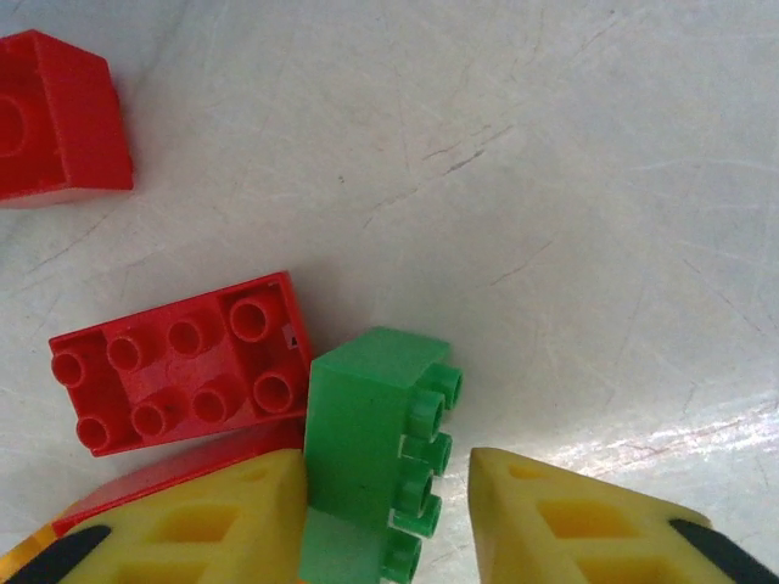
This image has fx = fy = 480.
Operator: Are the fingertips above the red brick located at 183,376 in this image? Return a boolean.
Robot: false
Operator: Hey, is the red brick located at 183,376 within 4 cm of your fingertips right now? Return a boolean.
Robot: false
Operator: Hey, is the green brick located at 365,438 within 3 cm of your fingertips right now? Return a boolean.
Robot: true
